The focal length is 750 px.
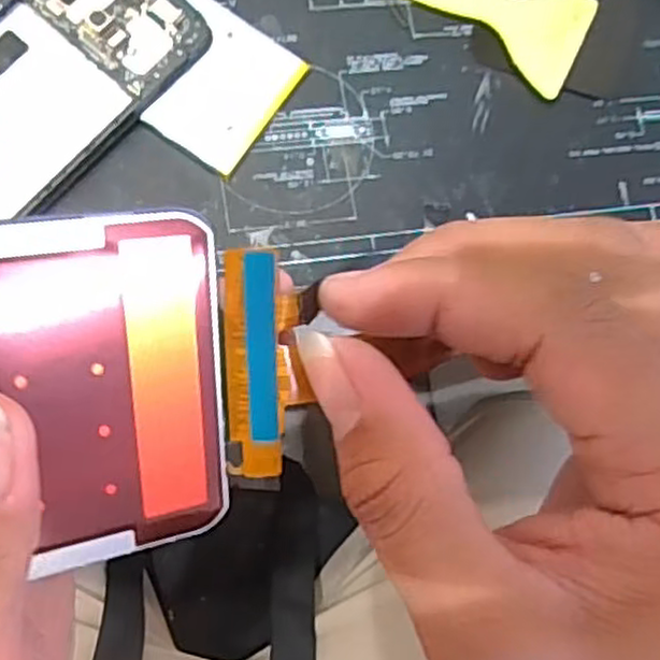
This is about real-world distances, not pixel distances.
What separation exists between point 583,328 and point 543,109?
240 millimetres

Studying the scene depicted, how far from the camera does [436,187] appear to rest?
33.8 cm

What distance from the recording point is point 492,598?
0.467 feet

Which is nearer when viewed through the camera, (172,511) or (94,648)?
(172,511)

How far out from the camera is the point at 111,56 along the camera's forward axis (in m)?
0.315

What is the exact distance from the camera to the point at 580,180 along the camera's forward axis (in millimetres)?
353

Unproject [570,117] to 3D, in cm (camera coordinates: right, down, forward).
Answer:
(10.6, -9.4, 35.9)

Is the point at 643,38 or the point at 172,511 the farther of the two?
the point at 643,38

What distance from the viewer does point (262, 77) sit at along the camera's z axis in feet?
1.091

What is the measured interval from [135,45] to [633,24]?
0.740 ft

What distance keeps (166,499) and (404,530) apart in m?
0.052

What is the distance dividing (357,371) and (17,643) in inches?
3.25

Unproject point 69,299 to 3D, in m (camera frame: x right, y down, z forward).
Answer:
(-0.049, -0.006, 0.139)

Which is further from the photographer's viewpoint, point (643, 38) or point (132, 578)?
point (132, 578)

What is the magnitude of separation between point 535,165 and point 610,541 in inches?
9.36

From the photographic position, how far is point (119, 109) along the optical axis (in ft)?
1.023

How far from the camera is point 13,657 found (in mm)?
130

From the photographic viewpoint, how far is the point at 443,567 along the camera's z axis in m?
0.142

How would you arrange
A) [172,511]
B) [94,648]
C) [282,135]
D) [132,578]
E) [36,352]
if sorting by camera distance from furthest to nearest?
[132,578], [94,648], [282,135], [172,511], [36,352]

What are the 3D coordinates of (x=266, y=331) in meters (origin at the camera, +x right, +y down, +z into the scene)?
(-0.014, 0.001, 0.160)

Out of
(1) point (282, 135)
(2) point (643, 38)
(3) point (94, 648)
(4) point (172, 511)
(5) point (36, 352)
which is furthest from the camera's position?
(3) point (94, 648)

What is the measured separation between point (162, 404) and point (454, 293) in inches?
2.48

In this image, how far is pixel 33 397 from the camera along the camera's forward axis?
139mm
